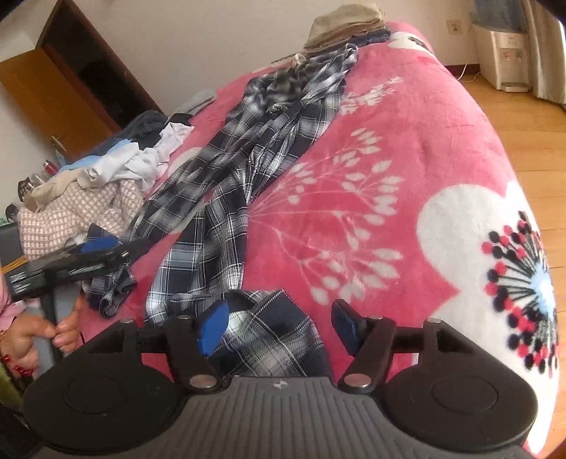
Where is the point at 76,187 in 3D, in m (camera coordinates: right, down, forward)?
(-0.437, -0.120, 0.431)

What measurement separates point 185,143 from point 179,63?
144.5cm

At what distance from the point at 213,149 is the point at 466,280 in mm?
429

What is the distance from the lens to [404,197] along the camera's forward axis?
225 millimetres

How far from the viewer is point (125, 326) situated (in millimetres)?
84

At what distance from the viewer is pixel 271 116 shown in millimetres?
376

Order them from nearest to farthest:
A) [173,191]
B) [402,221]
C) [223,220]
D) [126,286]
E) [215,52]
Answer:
1. [402,221]
2. [223,220]
3. [126,286]
4. [173,191]
5. [215,52]

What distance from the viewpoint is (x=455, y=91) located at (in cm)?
27.3

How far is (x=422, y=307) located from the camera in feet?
0.547

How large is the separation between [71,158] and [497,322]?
8.759 feet

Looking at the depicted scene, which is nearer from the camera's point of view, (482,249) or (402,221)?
(482,249)

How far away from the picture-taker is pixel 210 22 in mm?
1197

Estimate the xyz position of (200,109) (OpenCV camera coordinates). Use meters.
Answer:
(-0.264, -0.443, 0.762)

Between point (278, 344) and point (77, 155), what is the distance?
2555mm

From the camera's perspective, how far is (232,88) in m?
0.769

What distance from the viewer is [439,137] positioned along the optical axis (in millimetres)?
240

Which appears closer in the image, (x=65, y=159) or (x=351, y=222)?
(x=351, y=222)

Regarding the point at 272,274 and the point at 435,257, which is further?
the point at 272,274

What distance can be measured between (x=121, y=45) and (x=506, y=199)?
239.2 centimetres

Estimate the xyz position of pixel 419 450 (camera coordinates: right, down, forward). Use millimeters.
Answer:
(28, 41, 35)

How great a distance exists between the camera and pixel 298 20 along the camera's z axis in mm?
1140

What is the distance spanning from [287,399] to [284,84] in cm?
57.8

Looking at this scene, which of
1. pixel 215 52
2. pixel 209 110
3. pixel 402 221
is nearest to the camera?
pixel 402 221
